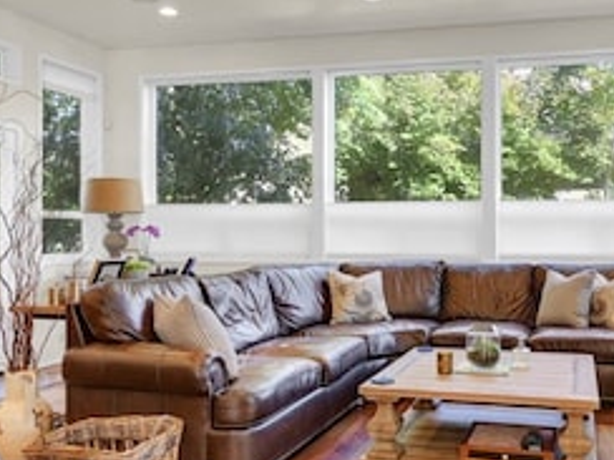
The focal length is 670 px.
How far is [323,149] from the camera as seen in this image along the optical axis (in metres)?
6.08

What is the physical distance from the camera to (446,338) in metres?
4.49

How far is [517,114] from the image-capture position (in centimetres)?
538

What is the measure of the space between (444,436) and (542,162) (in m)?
2.85

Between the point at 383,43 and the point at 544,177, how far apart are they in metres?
1.82

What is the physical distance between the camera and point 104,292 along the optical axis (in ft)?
11.4

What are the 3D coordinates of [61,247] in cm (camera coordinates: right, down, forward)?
(-206, 12, 632)

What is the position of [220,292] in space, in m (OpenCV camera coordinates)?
(-0.48, 0.37, 4.26)

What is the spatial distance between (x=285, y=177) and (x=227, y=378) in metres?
3.35

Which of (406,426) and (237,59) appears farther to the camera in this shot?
(237,59)

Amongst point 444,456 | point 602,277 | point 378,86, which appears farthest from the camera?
point 378,86

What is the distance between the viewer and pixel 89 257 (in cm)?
658

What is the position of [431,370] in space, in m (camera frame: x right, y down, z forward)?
(0.66, 0.70, 3.37)

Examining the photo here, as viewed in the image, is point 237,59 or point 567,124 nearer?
point 567,124

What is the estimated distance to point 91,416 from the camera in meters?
3.35

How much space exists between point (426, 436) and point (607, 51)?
348 cm

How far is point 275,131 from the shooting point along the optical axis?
6.31m

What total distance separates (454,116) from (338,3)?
1.40 metres

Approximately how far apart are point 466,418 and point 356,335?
975mm

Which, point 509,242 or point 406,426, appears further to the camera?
point 509,242

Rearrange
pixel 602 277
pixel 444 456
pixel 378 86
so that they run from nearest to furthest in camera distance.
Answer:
pixel 444 456 < pixel 602 277 < pixel 378 86

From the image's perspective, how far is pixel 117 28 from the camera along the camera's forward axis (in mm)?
6007

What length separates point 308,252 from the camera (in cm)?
622
